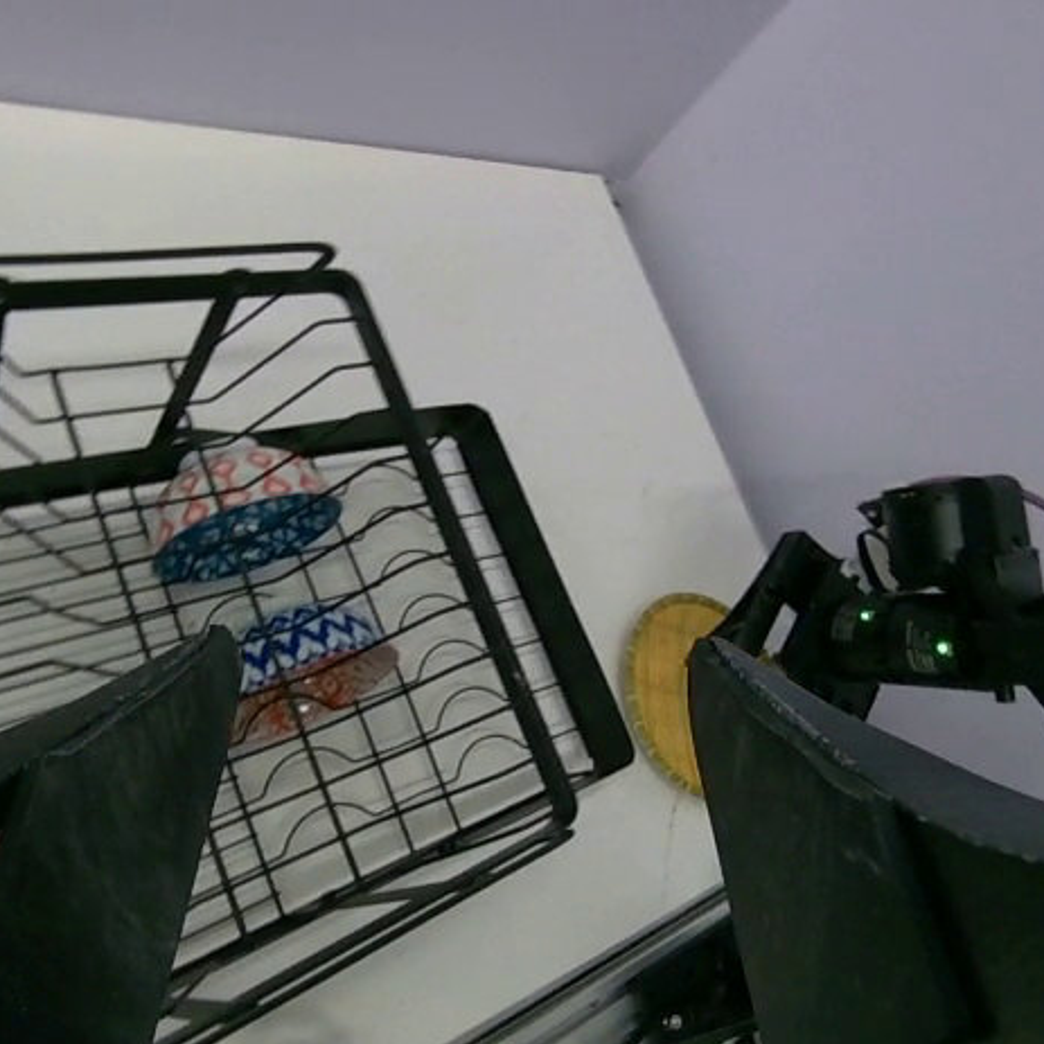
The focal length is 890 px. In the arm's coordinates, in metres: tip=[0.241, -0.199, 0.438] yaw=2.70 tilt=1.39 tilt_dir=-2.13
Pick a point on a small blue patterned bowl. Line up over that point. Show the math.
Small blue patterned bowl: at (244, 506)
Where the gripper would land: (74, 878)
Offset right in the picture ≈ 0.032 m
Offset up in the picture ≈ 0.184 m
Picture right, in the arm's axes = (cos(yaw), sin(yaw)) = (cos(2.70), sin(2.70)) = (-0.904, 0.427)
Picture up, in the arm's axes = (-sin(yaw), cos(yaw)) = (-0.427, -0.904)
Move = offset right × picture right + offset up × picture up = 0.032 × (-0.904, 0.427) + 0.184 × (-0.427, -0.904) = (-0.107, -0.153) m
Goal = tip + move = (0.241, -0.199) + (-0.107, -0.153) = (0.134, -0.352) m
Distance to move = √((-0.107)² + (-0.153)²) = 0.187 m
Lined up to begin with (within 0.02 m)? 0.187 ≥ 0.02, so no
